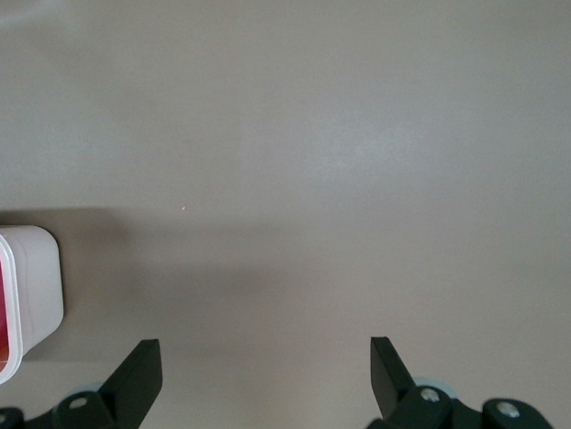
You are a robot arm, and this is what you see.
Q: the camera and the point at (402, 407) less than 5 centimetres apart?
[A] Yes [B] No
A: B
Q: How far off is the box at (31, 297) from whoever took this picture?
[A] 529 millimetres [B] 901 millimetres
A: A
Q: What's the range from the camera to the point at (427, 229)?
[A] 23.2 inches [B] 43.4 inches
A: A
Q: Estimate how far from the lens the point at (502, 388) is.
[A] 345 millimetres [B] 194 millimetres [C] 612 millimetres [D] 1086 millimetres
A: C
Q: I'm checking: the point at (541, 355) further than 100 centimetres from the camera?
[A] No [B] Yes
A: A
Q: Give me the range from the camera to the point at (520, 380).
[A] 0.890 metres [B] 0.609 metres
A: B
